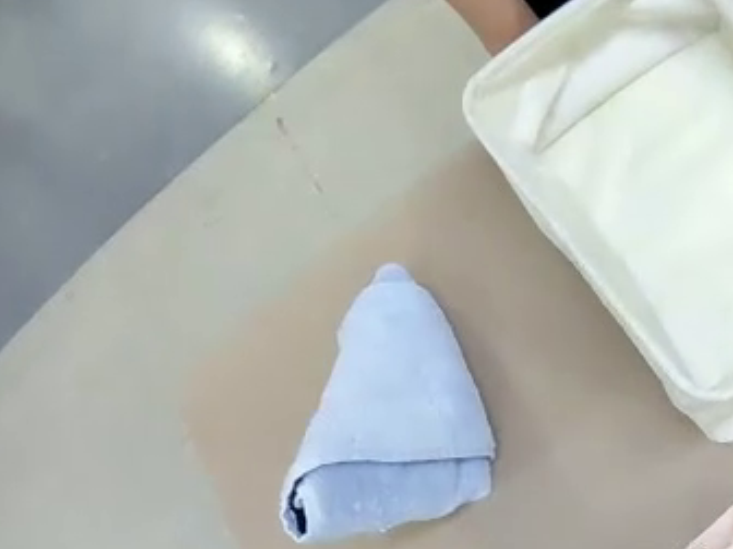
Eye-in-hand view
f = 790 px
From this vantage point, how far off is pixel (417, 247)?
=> 64.9 cm
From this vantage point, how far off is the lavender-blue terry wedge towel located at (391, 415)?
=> 49.5 cm
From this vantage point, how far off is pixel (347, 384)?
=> 51.6 cm
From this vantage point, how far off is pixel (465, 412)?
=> 53.8 cm
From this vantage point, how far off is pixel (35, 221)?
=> 236.1 cm
